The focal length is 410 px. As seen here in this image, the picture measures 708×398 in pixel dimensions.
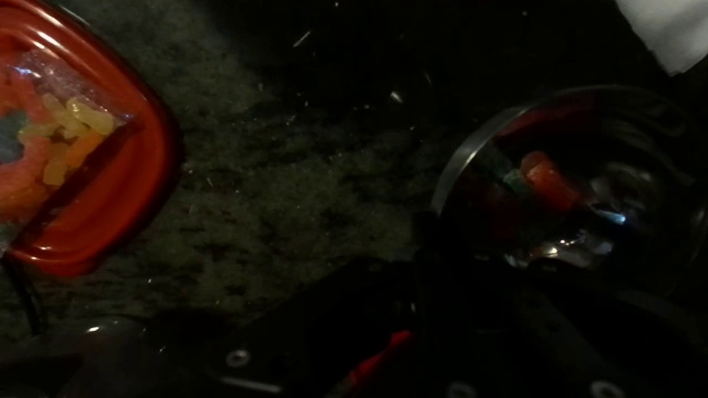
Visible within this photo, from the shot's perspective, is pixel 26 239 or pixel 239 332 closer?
pixel 239 332

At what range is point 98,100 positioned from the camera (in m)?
0.25

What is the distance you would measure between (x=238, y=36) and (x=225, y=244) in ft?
0.48

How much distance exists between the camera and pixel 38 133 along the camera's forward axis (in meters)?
0.25

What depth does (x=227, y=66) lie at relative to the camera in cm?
26.1

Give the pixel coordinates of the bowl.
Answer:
(625, 182)

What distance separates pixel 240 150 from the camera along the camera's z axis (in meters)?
0.28

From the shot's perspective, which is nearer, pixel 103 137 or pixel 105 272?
pixel 103 137

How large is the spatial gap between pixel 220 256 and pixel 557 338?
0.875ft

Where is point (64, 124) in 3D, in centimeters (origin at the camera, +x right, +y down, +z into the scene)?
(-18.1, -4.7, 25.2)

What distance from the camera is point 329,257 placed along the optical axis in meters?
0.31

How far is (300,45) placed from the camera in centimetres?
25.9

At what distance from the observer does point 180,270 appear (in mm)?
310

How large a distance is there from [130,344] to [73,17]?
22.4 centimetres

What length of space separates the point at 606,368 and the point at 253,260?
0.27 metres

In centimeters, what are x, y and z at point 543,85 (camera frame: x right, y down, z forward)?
(12.6, -7.8, 27.4)

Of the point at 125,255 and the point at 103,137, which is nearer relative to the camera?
the point at 103,137

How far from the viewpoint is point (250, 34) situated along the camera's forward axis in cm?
25.6
